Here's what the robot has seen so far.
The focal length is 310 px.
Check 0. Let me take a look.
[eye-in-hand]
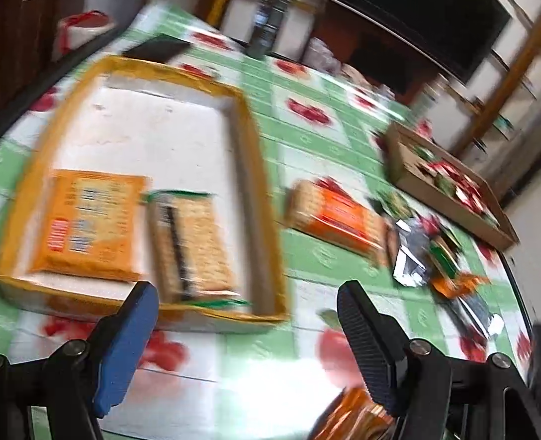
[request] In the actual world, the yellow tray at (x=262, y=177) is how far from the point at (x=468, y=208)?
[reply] 39.4 centimeters
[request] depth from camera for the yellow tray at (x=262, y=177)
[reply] 27.9 centimeters
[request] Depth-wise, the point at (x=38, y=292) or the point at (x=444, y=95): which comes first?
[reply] the point at (x=38, y=292)
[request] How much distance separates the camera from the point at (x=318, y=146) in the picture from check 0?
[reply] 43.2 centimeters
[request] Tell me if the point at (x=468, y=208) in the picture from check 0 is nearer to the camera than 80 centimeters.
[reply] yes
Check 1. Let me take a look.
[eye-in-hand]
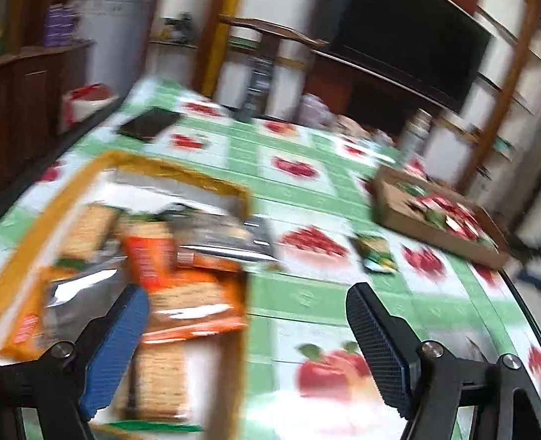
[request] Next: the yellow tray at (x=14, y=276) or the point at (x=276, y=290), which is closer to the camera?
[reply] the yellow tray at (x=14, y=276)
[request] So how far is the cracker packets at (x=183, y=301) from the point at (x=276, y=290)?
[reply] 12.4 centimeters
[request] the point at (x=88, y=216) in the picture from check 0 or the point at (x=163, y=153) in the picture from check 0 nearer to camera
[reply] the point at (x=88, y=216) in the picture from check 0
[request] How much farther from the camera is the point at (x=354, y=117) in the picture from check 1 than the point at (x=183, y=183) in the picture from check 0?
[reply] 155.7 centimeters
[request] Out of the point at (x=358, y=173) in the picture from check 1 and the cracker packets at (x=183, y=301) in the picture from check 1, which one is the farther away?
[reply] the point at (x=358, y=173) in the picture from check 1
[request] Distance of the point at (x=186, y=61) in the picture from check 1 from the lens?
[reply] 144.6 centimeters
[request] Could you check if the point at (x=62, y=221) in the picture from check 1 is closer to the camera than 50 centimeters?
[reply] yes
